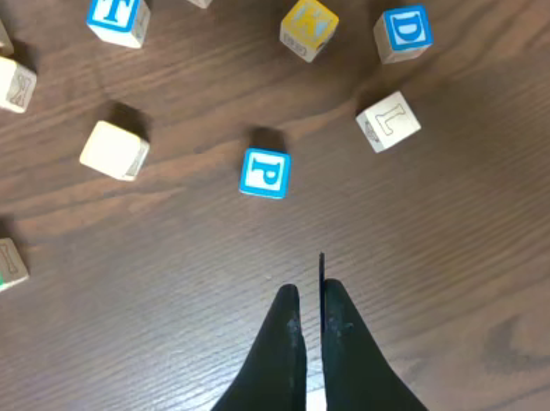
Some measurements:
**In the camera's image, would moving the cube seen at (114, 154) straight to the right head it toward the blue block seen at (406, 20)?**
yes

**If someone who confuses left with right were asked to point at the object on the right here, which would they point at, the blue block seen at (406, 20) or the cube seen at (114, 154)?**
the cube

